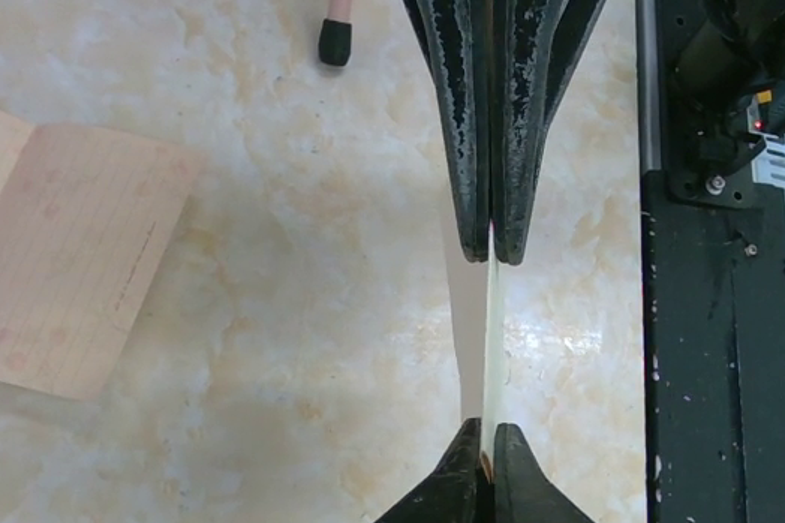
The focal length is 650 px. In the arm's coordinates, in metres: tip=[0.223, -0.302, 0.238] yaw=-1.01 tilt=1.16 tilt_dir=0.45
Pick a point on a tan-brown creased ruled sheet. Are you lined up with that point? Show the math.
Tan-brown creased ruled sheet: at (14, 215)
Where the gripper would land if it went straight down: (393, 500)
Error right in the image ≈ -0.200 m
Error up in the image ≈ 0.136 m
Image right, in the arm's axes = (cos(yaw), sin(yaw)) = (cos(-1.01), sin(-1.01)) = (0.532, -0.847)
Image up, in the arm's axes = (-sin(yaw), cos(yaw)) = (0.847, 0.532)
Move = error right × image right + error up × image up = -0.200 × (0.532, -0.847) + 0.136 × (0.847, 0.532) = (0.009, 0.242) m
New position = tip + move = (0.223, -0.302) + (0.009, 0.242) = (0.232, -0.060) m
Length of the move = √(0.009² + 0.242²) = 0.242 m
Lined up (within 0.02 m)? 0.242 ≥ 0.02, so no
